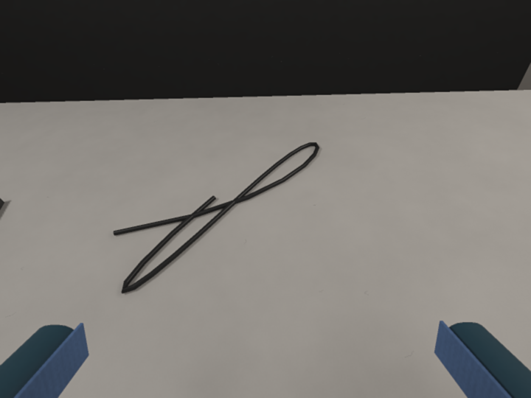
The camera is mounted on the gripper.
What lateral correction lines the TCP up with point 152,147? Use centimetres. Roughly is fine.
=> Left 14 cm.
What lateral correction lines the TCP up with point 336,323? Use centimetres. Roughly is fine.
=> Right 5 cm.
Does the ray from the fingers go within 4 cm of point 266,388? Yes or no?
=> No.
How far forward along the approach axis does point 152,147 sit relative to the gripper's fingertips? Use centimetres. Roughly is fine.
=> 31 cm.
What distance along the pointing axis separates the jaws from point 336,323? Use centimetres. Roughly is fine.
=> 10 cm.
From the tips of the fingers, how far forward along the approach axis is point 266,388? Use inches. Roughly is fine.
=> 3 in.
